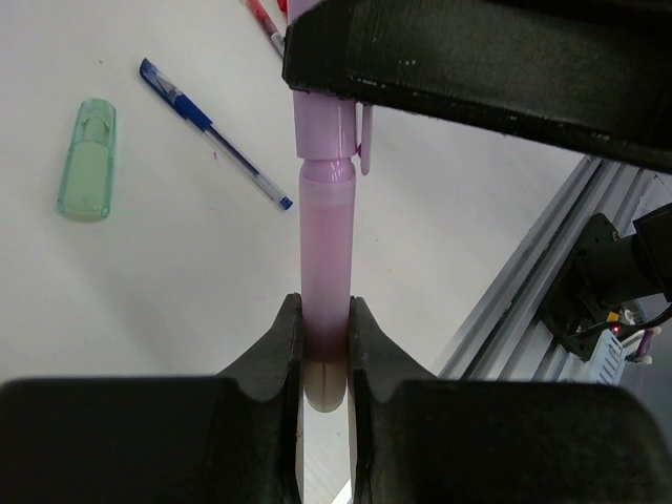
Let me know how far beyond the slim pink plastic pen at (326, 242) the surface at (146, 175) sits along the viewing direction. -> 169 millimeters
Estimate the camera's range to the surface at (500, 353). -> 361 millimeters
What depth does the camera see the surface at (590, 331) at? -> 408 millimeters
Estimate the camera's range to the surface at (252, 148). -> 317 millimeters
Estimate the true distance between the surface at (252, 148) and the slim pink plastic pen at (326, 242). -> 237 millimeters
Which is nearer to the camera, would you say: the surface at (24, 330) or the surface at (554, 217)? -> The surface at (24, 330)
